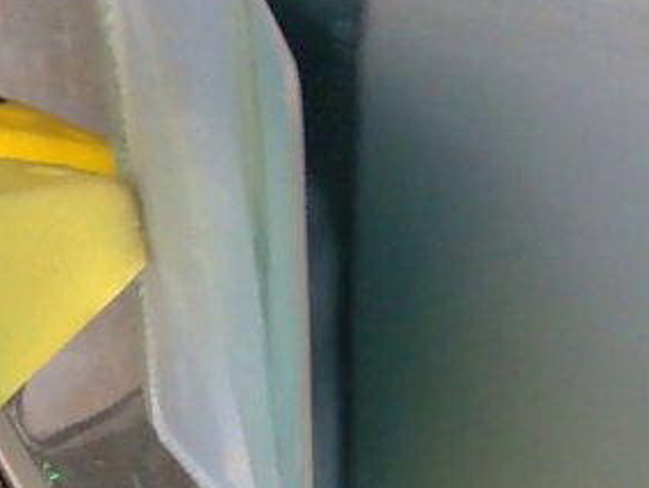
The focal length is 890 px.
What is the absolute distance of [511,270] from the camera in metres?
0.084

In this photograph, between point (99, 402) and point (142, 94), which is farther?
point (99, 402)

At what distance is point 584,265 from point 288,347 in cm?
3.9

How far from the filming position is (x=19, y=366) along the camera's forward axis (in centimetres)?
12.3

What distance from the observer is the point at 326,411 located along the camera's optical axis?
0.382 feet

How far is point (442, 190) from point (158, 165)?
0.055 m

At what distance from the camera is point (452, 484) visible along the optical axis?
10.0 cm

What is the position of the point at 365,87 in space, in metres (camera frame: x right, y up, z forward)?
(0.004, 0.016, 0.095)

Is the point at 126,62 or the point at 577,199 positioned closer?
the point at 577,199

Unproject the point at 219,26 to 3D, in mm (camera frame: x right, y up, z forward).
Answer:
(-13, 27, 111)

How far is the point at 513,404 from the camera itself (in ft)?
0.291

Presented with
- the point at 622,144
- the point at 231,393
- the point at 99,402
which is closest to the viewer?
the point at 622,144

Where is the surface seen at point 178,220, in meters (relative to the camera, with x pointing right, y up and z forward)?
(-0.021, 0.003, 0.130)

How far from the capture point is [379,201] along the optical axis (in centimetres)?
9.8

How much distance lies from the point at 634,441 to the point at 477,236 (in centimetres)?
2.4

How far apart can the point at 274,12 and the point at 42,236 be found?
4.6cm

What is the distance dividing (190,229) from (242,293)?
1.4 centimetres

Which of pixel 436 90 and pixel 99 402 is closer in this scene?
pixel 436 90

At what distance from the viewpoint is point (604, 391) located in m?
0.079

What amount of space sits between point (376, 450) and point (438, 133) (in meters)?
0.043

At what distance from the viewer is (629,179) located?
0.235 feet

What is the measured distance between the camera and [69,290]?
0.420ft

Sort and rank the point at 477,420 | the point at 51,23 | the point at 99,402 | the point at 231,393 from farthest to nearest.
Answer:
the point at 99,402 → the point at 51,23 → the point at 231,393 → the point at 477,420
